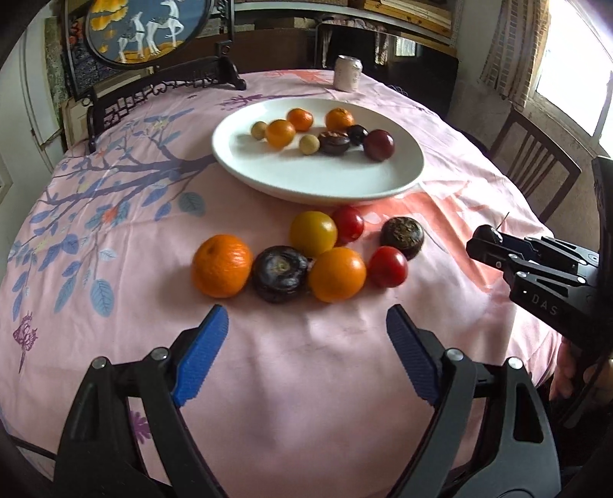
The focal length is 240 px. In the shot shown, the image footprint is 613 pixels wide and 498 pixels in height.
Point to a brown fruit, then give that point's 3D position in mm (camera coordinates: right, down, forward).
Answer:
(403, 237), at (78, -4, 180)

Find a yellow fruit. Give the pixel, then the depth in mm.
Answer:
(312, 233), 167 mm

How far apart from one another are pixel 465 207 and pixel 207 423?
33.1cm

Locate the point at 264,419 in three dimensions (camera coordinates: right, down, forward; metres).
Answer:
(-0.025, 0.105, 0.109)

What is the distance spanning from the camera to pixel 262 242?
192mm

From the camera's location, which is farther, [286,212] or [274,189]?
[286,212]

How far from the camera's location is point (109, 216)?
198mm

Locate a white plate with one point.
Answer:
(267,176)

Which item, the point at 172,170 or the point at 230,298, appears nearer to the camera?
the point at 230,298

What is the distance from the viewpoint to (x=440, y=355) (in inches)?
2.80

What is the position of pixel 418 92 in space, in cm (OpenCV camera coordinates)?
(88.3, -118.8, 142.8)

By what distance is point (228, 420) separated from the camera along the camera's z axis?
10.6 centimetres

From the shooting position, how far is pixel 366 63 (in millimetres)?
2026

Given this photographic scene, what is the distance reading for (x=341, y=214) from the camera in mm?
186

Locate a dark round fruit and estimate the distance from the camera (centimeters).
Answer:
(279,273), 15.4 centimeters

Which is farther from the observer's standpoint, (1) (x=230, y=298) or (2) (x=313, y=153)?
(2) (x=313, y=153)

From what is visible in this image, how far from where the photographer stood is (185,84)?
0.412m

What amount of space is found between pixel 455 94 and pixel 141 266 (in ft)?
5.982

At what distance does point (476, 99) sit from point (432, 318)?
1667 mm

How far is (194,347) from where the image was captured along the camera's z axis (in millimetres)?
78

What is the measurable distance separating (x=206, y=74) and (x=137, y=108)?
195 millimetres
